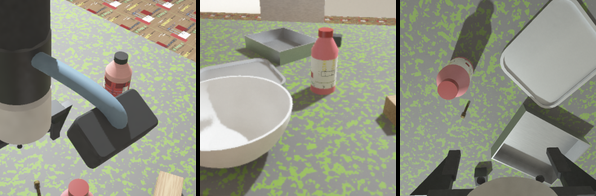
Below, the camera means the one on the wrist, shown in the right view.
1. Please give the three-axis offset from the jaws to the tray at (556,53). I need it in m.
0.130 m to the right, 0.051 m up, 0.247 m forward
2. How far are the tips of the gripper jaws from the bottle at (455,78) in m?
about 0.153 m
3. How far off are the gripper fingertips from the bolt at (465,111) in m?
about 0.267 m
